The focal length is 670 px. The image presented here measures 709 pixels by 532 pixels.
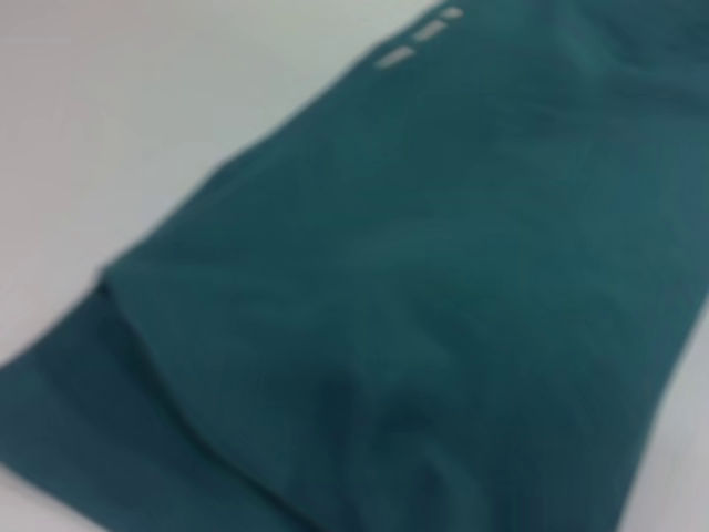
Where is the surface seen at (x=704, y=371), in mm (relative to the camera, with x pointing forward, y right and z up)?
(262, 137, -39)

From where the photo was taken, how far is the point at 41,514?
22.5 centimetres

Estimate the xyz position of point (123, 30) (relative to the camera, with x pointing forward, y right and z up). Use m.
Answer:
(0.508, -0.167, 0.179)

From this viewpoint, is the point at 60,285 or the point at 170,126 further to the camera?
the point at 170,126

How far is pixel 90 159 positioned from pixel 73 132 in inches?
1.34

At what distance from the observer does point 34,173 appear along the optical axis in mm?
372

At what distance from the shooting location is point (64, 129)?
1.330 feet

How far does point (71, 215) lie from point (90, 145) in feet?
0.215

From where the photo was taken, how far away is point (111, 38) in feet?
1.636

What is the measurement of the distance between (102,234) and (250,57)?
199mm

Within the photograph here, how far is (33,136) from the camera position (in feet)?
1.312

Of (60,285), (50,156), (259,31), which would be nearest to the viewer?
(60,285)

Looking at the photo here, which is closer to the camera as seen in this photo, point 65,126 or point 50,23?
point 65,126

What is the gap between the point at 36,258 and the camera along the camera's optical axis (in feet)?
1.048

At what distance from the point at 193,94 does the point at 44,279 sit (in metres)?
0.175

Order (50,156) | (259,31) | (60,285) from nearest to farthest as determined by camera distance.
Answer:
(60,285) < (50,156) < (259,31)

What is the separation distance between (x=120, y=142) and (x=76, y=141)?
0.026 meters

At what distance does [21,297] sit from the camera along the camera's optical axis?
30.1 cm

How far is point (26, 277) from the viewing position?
311 millimetres

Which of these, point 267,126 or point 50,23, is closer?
point 267,126

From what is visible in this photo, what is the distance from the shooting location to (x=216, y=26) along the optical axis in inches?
20.13

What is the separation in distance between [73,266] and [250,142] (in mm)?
126

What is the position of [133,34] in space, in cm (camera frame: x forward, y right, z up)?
(50.1, -15.7, 17.3)
